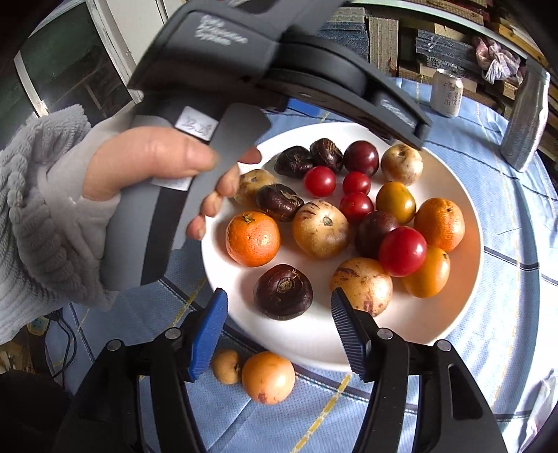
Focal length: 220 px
> Measure the width of the dark brown wrinkled fruit seen at [283, 293] from the image. Give it in mm.
It's about 40 millimeters across.
> If you measured straight from the dark purple fruit seen at [326, 154] to the can seen at [440, 99] with a ruler, what would you get? Give it in mm.
Around 313 millimeters.
